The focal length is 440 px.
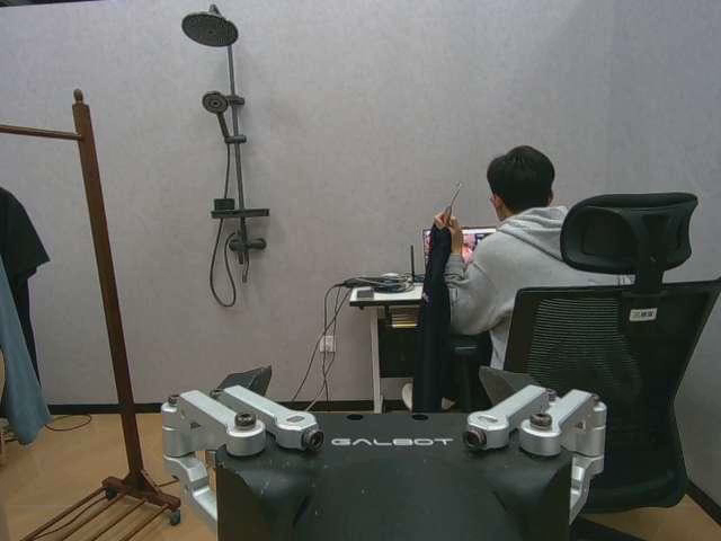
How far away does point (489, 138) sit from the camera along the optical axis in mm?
2198

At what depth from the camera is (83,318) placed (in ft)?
8.17

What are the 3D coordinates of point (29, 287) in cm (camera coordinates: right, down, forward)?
(-184.0, 8.3, 248.2)

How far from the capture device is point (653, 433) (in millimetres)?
1101

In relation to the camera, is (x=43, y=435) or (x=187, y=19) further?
(x=43, y=435)

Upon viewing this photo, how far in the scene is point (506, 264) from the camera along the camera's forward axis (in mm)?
1216

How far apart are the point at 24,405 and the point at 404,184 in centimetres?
177.3

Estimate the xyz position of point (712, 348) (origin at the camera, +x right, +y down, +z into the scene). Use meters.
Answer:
(1.267, 0.267, 1.546)

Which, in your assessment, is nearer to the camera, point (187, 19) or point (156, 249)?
point (187, 19)

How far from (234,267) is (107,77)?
117.5 centimetres

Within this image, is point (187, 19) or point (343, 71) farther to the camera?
point (343, 71)

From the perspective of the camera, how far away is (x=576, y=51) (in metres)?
2.11

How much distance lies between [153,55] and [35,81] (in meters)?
0.66

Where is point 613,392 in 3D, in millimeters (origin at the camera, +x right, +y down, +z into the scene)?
(623, 288, 1054)

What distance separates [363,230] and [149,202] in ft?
3.80

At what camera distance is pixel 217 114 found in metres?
2.11

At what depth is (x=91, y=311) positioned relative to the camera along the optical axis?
8.142 ft

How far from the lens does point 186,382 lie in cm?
249.8

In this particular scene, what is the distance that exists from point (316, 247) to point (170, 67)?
1179 mm

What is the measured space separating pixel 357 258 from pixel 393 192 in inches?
15.45

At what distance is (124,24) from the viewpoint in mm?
2217
